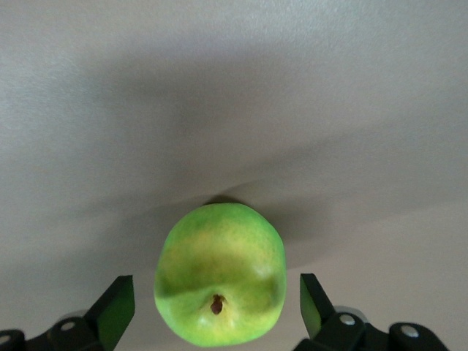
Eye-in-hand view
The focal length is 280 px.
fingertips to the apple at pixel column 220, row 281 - 22 millimeters
